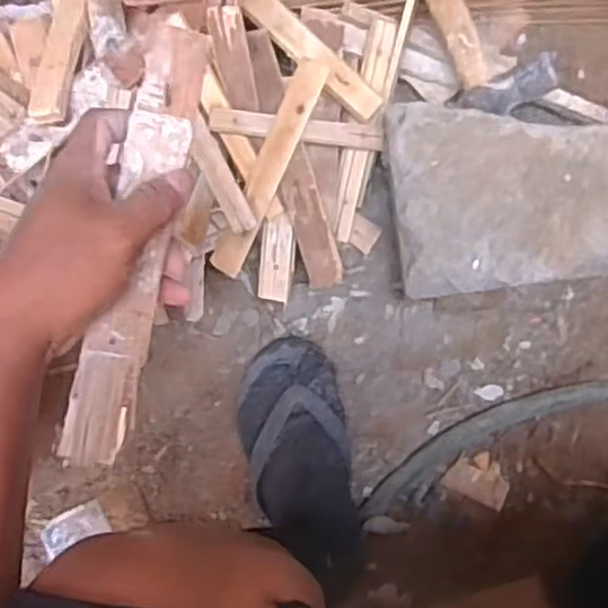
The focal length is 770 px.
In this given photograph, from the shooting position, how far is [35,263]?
0.35m

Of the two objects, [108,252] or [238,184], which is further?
[238,184]

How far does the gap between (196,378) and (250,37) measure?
1.081 ft

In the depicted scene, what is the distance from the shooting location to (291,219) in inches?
27.39

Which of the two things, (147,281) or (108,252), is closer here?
(108,252)

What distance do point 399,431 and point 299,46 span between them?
1.263 ft

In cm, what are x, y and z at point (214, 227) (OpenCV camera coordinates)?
(-8.0, -6.9, 69.1)

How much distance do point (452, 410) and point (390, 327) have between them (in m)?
0.11

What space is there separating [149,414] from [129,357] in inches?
14.71

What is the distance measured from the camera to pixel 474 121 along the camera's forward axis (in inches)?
25.64

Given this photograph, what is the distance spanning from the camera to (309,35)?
70.4cm

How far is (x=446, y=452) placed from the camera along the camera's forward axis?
2.554 feet

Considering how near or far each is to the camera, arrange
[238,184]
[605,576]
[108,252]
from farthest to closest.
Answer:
[605,576] → [238,184] → [108,252]

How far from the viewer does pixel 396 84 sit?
0.74 meters

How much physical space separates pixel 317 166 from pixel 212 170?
103 mm

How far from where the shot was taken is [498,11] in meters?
0.74

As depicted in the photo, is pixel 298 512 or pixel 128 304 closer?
pixel 128 304

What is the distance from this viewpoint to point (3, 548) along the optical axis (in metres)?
0.36

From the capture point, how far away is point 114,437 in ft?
1.41

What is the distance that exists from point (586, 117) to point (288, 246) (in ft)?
0.99

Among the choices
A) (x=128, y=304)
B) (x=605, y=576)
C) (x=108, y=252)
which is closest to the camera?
(x=108, y=252)

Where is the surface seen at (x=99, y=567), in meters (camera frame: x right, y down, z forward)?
(-0.090, 0.116, 0.332)

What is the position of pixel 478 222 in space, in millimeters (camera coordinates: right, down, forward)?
(147, -68, 653)
